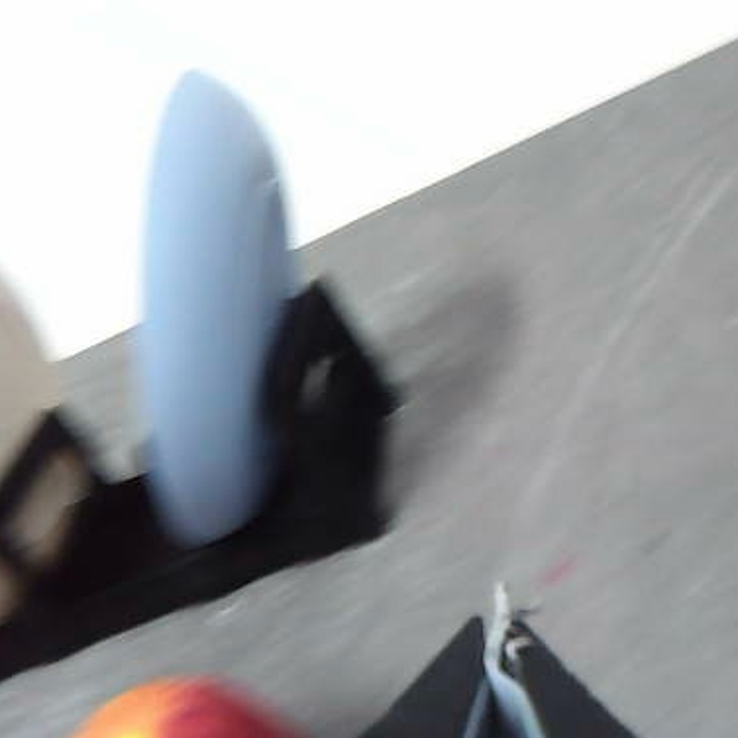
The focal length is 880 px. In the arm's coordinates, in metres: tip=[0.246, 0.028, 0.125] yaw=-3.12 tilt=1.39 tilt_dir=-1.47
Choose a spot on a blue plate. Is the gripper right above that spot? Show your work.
Blue plate: pixel (218, 275)
Going straight down, the gripper lands: below the image
Error right in the image ≈ -0.094 m
Error up in the image ≈ 0.192 m
Image right, in the arm's axes = (cos(yaw), sin(yaw)) = (cos(-3.12), sin(-3.12)) = (-1.000, -0.022)
Image up, in the arm's axes = (-sin(yaw), cos(yaw)) = (0.022, -1.000)
Move = error right × image right + error up × image up = -0.094 × (-1.000, -0.022) + 0.192 × (0.022, -1.000) = (0.098, -0.190) m
Goal = tip + move = (0.246, 0.028) + (0.098, -0.190) = (0.344, -0.162) m
Length of the move = √(0.098² + (-0.190)²) = 0.214 m
Lined up (within 0.02 m)? 0.214 ≥ 0.02, so no
